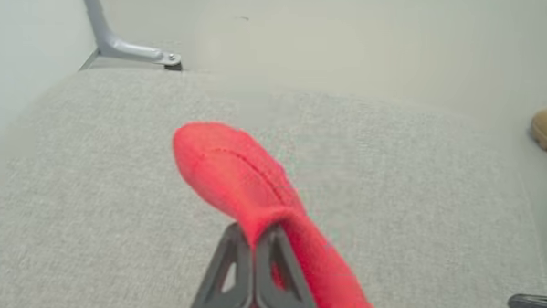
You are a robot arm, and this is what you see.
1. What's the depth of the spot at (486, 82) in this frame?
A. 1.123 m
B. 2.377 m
A
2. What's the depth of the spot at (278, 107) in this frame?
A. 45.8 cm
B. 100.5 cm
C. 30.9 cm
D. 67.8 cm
A
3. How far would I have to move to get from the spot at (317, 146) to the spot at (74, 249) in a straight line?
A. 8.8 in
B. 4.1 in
A
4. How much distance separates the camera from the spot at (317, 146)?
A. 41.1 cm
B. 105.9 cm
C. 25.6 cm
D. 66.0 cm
A
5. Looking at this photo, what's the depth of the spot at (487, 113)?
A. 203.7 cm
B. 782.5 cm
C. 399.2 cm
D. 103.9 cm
D
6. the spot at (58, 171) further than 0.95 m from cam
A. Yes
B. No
B
